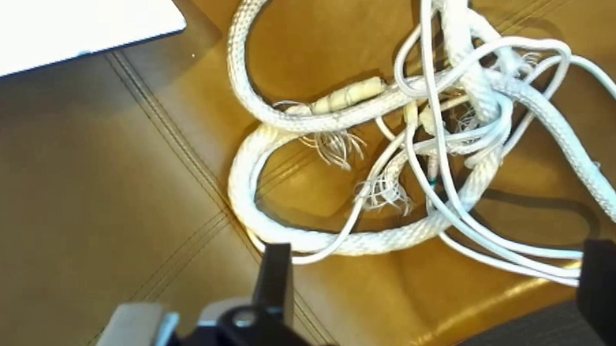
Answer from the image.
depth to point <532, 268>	18.0 in
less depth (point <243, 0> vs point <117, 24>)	Point <117, 24>
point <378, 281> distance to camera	19.7 in
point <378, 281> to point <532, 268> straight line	5.1 in
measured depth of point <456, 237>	18.7 in
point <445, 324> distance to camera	19.7 in
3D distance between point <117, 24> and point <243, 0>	4.2 in
